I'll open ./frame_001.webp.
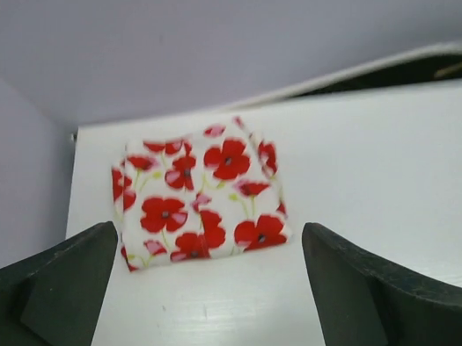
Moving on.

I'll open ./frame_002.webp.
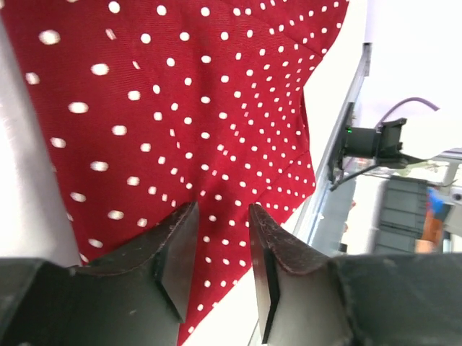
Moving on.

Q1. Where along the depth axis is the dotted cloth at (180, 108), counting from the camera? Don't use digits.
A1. Five inches

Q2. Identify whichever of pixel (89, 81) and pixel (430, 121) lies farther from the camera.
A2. Pixel (430, 121)

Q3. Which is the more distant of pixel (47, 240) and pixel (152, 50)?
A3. Pixel (152, 50)

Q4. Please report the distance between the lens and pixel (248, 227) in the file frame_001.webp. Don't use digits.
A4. Seventeen inches

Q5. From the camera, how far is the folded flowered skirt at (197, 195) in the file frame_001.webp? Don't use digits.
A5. Eighteen inches

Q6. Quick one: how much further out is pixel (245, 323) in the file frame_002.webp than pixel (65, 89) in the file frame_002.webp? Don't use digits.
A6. Seven inches

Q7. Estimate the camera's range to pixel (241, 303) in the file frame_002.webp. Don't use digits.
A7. Ten inches

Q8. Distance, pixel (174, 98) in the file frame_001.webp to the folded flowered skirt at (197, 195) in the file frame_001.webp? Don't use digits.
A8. Seven inches

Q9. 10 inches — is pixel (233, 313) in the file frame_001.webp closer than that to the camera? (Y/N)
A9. N

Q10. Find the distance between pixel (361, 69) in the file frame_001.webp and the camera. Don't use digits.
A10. Twenty-one inches

